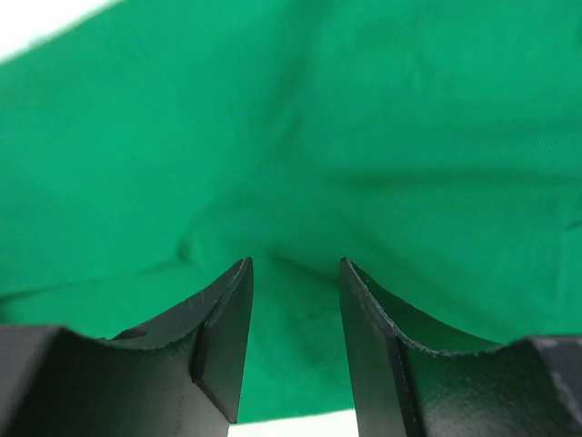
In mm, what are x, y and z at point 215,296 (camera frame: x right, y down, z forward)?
(-23, 20, 101)

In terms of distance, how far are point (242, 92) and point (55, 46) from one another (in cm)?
9.9

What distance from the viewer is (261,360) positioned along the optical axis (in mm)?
189

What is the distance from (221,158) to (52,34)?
0.10 metres

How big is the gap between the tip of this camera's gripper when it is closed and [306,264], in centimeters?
2.2

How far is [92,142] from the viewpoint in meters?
0.18

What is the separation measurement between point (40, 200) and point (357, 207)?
0.17m

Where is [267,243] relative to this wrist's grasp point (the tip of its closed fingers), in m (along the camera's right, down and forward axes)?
(-0.013, -0.009, 0.023)

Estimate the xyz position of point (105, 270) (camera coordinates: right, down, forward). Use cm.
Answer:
(-10.7, 2.6, 19.7)

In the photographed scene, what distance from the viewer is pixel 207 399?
76 mm

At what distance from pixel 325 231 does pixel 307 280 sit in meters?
0.03

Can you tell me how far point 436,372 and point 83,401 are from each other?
4.3 cm

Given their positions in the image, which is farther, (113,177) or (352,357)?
(113,177)

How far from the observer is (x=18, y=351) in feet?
0.11

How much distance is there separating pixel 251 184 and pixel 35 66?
0.13m

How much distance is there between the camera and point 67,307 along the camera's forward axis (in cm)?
21.0

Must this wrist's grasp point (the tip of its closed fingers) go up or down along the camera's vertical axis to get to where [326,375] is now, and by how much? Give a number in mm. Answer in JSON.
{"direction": "down", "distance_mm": 60}

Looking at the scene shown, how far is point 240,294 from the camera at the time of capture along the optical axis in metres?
0.12

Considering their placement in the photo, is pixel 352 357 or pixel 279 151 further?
pixel 279 151

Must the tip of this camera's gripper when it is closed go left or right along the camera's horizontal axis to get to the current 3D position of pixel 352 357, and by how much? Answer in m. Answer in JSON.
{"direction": "right", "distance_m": 0.018}

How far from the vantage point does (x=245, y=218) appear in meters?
0.17

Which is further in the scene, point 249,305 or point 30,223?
point 30,223

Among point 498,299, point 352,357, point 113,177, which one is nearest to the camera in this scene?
point 352,357

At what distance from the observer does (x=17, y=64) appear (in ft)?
0.59

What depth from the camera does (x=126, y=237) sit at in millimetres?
189

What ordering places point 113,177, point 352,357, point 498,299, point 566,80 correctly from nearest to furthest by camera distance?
point 352,357 → point 566,80 → point 498,299 → point 113,177

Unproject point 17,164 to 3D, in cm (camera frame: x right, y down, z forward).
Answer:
(-15.3, -3.3, 19.3)
